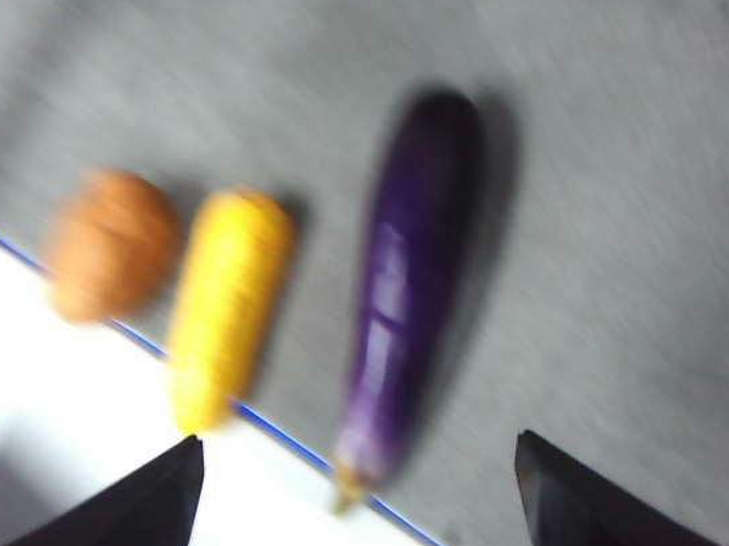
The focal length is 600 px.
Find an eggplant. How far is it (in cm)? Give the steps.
Location: (424, 201)
Endpoints: (361, 292), (449, 313)
Size in the image = sqrt((449 - 361)**2 + (313 - 292)**2) = 90 px
True size ~ 3.9 cm
Distance = focal length * true size / size in the image = 600 * 3.9 / 90 = 26.0 cm
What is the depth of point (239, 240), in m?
0.299
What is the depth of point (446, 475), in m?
0.274
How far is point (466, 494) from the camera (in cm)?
26.8
